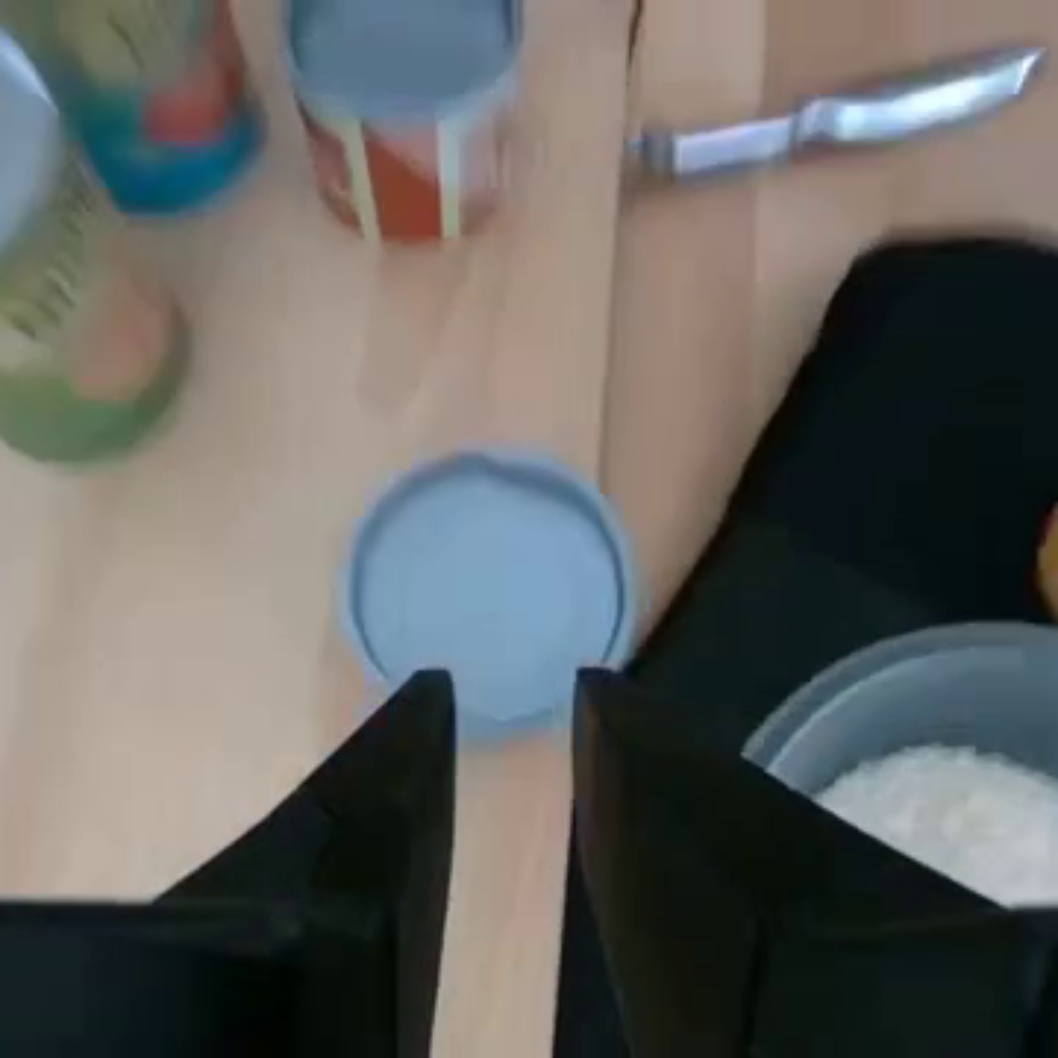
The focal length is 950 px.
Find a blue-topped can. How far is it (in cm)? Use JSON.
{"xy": [483, 589], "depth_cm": 26.1}
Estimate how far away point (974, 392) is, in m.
0.294
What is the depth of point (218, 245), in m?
0.296
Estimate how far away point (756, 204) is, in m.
0.338
